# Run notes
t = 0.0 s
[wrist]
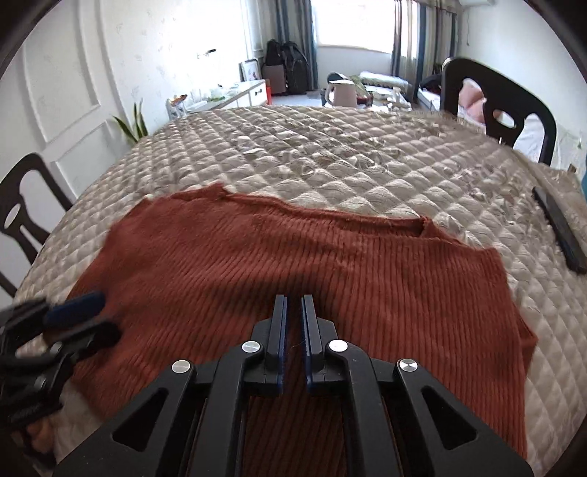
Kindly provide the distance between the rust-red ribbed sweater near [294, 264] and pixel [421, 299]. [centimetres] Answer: 7.6 cm or so.
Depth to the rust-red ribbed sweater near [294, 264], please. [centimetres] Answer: Roughly 12.9 cm.
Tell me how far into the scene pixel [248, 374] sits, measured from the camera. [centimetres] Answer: Looks like 6.7 cm.
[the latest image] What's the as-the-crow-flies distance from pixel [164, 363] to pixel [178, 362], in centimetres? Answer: approx 3.8 cm
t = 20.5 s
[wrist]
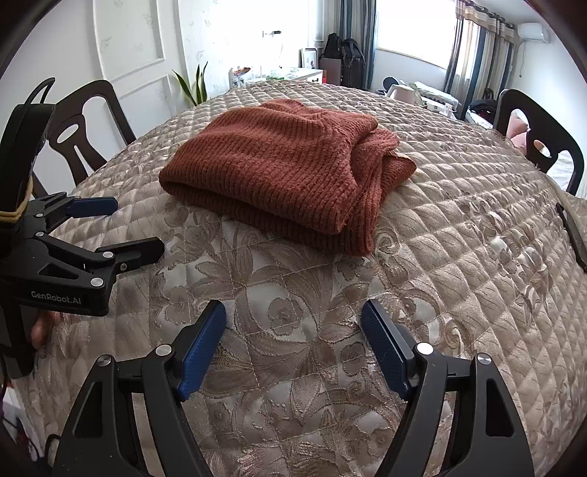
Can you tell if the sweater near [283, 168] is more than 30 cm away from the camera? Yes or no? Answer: No
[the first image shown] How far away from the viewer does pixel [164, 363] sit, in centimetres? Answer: It's about 8.8 cm away.
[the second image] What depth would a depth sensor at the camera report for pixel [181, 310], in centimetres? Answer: The depth is 11.2 cm.
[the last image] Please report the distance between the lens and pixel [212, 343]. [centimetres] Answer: The camera is 8.9 cm from pixel [212, 343].
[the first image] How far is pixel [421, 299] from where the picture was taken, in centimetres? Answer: Approximately 10.6 cm.
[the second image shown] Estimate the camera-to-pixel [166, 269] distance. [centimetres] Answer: Roughly 12.8 cm from the viewpoint.
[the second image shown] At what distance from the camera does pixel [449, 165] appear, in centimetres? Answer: I'd say 20.9 cm.
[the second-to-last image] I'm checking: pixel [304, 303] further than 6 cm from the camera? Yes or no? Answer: Yes
